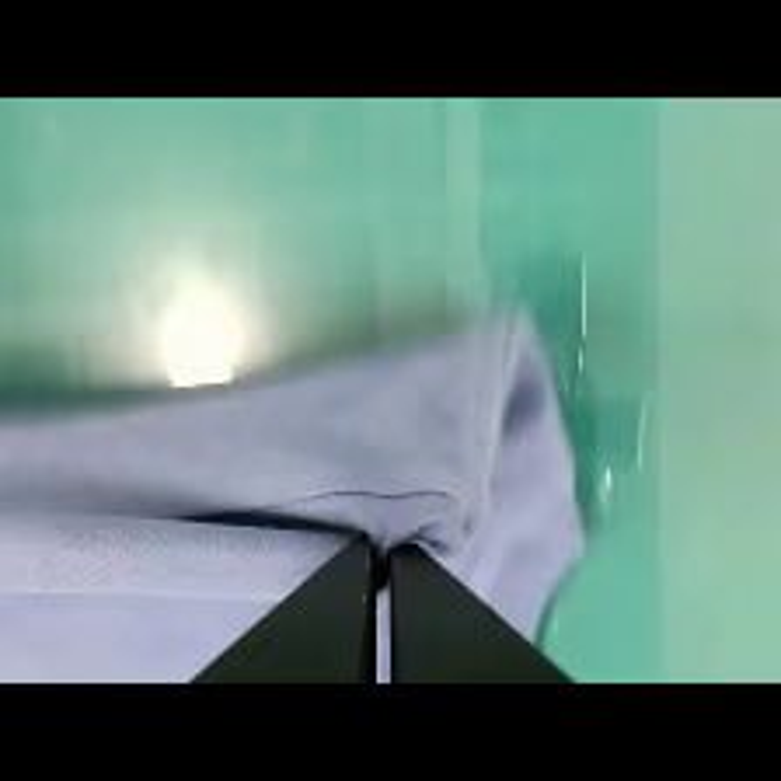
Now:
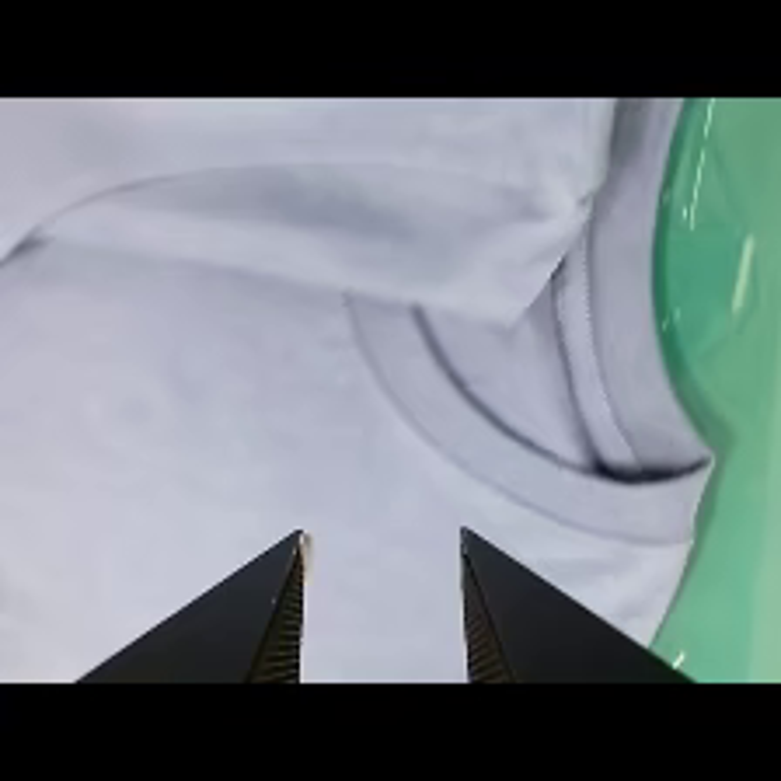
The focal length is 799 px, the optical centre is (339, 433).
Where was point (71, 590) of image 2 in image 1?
out of view
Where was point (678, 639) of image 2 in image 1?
out of view
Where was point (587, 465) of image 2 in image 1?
out of view
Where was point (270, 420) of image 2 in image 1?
out of view
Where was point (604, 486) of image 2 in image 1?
out of view
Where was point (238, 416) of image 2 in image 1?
out of view
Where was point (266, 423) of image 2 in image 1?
out of view
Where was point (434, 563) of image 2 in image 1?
out of view
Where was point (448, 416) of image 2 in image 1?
out of view
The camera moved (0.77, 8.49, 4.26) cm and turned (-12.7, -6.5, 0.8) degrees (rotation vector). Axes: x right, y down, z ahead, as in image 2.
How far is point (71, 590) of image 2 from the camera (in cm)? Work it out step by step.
Match in image 1: out of view, so can't triangulate
Estimated depth ≈ 41.0 cm
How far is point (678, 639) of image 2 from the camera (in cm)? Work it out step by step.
Match in image 1: out of view, so can't triangulate
Estimated depth ≈ 32.0 cm
